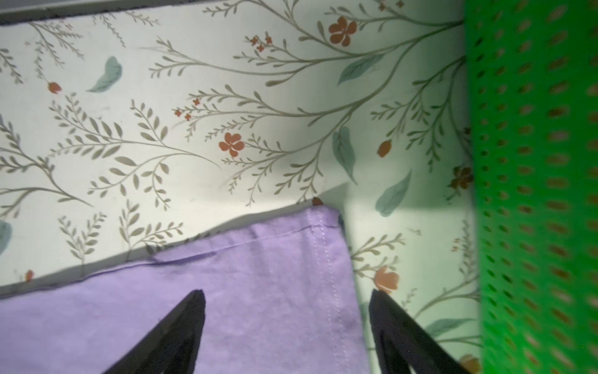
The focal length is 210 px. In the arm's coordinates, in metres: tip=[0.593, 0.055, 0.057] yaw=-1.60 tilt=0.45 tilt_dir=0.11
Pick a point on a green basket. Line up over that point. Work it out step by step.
Green basket: pixel (532, 40)
Spot straight below the gripper: (290, 263)
Error right in the picture ≈ 0.095 m
Error up in the picture ≈ 0.101 m
Picture right, in the arm's axes = (cos(yaw), sin(yaw)) = (cos(-1.60), sin(-1.60)) = (-0.029, -1.000)
Picture up, in the arm's axes = (-sin(yaw), cos(yaw)) = (1.000, -0.029)
Move = error right × picture right + error up × picture up = 0.095 × (-0.029, -1.000) + 0.101 × (1.000, -0.029) = (0.098, -0.098) m
Target = tip + move = (0.593, 0.055) + (0.098, -0.098) = (0.691, -0.043) m
Distance to move = √(0.098² + (-0.098)²) = 0.139 m
Lined up already (within 0.02 m)? 0.139 ≥ 0.02, so no
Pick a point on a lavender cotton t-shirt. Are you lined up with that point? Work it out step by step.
Lavender cotton t-shirt: pixel (271, 271)
Spot straight below the gripper: (290, 263)
Error right in the picture ≈ -0.013 m
Error up in the picture ≈ -0.005 m
Picture right, in the arm's axes = (cos(yaw), sin(yaw)) = (cos(-1.60), sin(-1.60)) = (-0.029, -1.000)
Picture up, in the arm's axes = (-sin(yaw), cos(yaw)) = (1.000, -0.029)
Move = error right × picture right + error up × picture up = -0.013 × (-0.029, -1.000) + (-0.005) × (1.000, -0.029) = (-0.005, 0.013) m
Target = tip + move = (0.593, 0.055) + (-0.005, 0.013) = (0.588, 0.068) m
Distance to move = √((-0.005)² + 0.013²) = 0.014 m
Lined up (within 0.02 m)? 0.014 < 0.02, so yes
